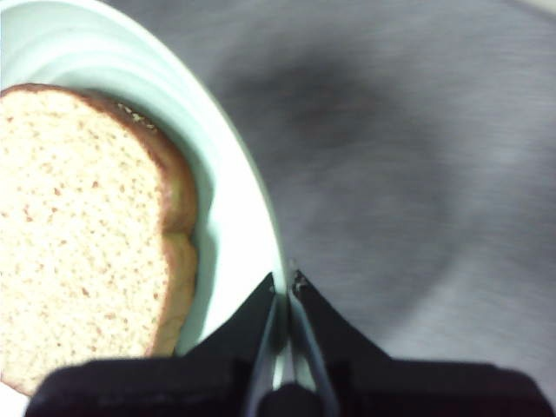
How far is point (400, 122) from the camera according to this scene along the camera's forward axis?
0.223 meters

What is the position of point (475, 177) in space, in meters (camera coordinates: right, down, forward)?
(0.100, -0.016, 0.206)

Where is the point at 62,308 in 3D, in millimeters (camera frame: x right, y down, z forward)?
(-92, 42, 162)

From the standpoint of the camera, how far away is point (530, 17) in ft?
0.671

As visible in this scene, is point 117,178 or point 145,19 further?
point 145,19

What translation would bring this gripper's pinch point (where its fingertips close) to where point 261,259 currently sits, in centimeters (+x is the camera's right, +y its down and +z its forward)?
(-0.8, -0.7, 0.5)

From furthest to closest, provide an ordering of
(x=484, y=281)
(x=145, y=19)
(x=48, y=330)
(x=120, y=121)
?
(x=145, y=19), (x=484, y=281), (x=48, y=330), (x=120, y=121)

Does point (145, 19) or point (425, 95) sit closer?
point (425, 95)

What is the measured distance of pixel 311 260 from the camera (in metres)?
0.236

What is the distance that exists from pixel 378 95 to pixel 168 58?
152mm

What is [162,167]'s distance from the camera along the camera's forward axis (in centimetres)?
13.9

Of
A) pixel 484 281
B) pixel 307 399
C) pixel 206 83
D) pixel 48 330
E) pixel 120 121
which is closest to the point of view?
pixel 307 399

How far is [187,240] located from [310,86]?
5.61 inches

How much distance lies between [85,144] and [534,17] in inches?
8.87

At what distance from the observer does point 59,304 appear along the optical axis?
0.163 m

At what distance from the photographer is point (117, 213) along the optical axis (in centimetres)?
14.6

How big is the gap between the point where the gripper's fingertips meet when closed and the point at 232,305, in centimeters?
2.8

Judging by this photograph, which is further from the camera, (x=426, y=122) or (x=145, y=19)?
(x=145, y=19)

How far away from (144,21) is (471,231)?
281mm

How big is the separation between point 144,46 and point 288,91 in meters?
0.143

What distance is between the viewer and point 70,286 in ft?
0.523

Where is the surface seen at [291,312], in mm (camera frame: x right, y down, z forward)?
(2, 29, 109)

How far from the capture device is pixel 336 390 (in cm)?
6.8

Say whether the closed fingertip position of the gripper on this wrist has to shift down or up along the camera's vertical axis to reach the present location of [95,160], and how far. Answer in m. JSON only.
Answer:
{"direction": "up", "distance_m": 0.043}

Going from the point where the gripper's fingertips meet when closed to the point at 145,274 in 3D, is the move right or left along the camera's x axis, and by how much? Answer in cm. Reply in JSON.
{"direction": "left", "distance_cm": 5.2}

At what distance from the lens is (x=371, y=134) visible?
230 mm

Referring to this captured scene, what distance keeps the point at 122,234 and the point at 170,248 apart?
0.020m
